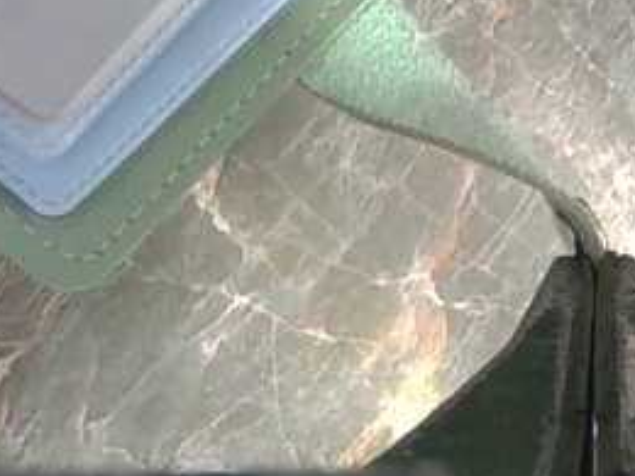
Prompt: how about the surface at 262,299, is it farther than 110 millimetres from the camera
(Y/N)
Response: Y

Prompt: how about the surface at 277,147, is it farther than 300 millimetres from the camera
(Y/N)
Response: N

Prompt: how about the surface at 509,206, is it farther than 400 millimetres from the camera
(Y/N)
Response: N

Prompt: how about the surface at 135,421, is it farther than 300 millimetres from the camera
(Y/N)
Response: N

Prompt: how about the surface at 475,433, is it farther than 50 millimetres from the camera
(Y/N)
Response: Y

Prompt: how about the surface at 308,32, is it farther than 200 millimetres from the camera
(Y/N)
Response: N

